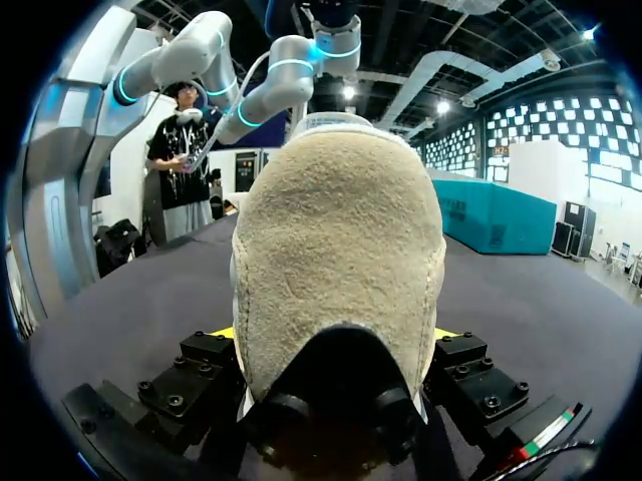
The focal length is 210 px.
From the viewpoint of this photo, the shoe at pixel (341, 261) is 2.1 inches away.
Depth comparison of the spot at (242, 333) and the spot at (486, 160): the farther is the spot at (486, 160).
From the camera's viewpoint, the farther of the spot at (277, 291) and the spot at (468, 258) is the spot at (468, 258).
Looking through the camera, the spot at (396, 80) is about 156.2 inches away.
